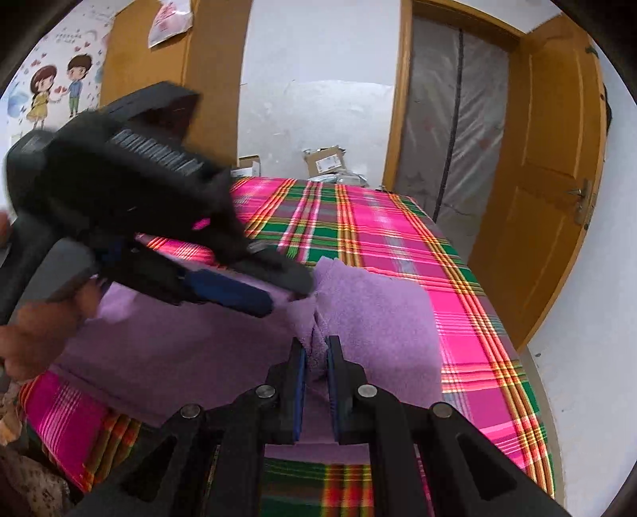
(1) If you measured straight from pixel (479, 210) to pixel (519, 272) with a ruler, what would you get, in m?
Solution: 0.766 metres
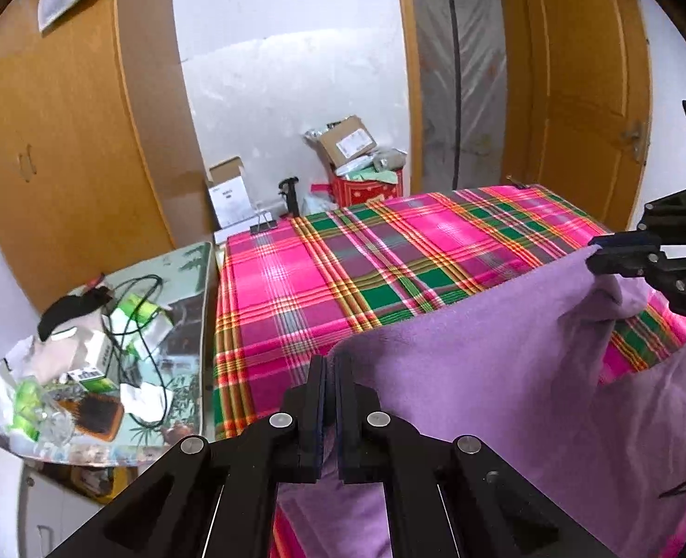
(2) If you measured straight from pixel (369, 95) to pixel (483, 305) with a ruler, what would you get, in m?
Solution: 1.235 metres
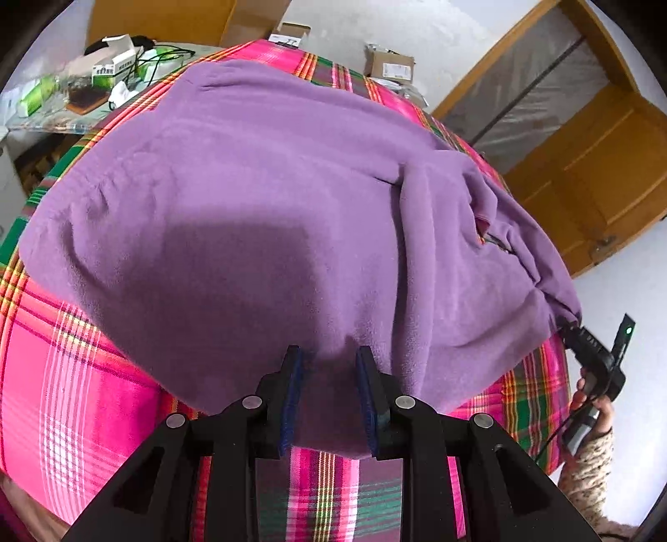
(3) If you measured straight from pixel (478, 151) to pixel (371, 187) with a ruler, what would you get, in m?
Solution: 1.833 metres
